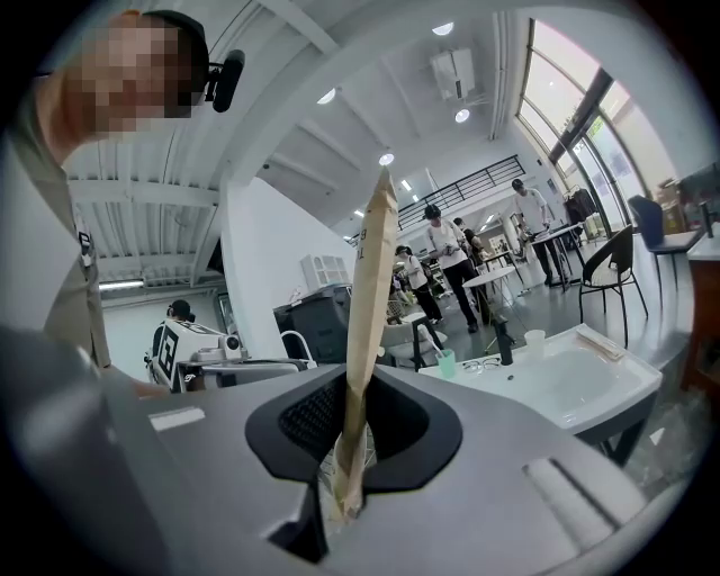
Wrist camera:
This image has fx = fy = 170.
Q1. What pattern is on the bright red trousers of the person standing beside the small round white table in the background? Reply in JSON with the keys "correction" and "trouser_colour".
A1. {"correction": "The trousers are not bright red; they are black.", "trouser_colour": "black"}

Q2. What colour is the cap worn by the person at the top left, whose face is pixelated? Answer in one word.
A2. Black

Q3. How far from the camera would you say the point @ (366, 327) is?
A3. 0.3 feet.

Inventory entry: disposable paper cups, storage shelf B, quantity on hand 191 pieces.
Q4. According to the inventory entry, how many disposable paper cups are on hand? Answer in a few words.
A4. 191 pieces

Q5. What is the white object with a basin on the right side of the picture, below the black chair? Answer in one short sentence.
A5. It is a white sink.

